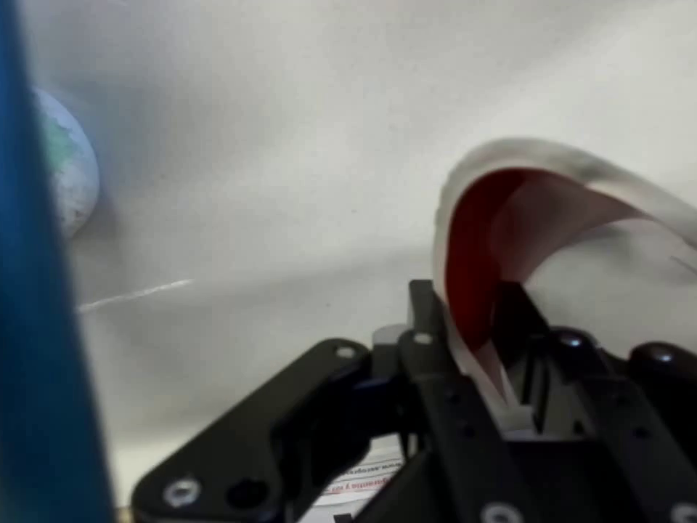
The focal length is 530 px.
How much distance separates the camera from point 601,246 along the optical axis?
182mm

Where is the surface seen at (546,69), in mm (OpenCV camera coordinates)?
(60, -59, 161)

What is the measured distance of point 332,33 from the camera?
0.164 meters

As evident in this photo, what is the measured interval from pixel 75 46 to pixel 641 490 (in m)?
0.192

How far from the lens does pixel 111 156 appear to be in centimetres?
18.8

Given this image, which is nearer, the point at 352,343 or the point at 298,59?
the point at 352,343

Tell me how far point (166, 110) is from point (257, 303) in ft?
0.250

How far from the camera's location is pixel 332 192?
0.608ft

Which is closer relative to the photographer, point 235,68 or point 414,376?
point 414,376

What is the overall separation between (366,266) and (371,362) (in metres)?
0.076

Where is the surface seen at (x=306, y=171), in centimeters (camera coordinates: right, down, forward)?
(-1.4, -3.1, 18.3)

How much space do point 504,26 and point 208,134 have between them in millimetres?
100

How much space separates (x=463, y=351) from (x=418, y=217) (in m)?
0.051

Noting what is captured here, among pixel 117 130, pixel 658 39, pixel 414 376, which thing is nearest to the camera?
pixel 414 376

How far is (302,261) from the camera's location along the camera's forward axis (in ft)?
0.648

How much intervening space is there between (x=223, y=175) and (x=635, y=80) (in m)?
0.135

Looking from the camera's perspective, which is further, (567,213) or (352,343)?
(567,213)

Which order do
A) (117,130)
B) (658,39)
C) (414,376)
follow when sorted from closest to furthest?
(414,376) < (658,39) < (117,130)

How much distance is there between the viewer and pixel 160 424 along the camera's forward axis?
0.238 metres

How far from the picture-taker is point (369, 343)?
209 mm

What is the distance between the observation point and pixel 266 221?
0.192 metres

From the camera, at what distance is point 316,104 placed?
0.173m

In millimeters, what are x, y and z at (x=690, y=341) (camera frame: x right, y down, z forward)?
(126, 29, 192)
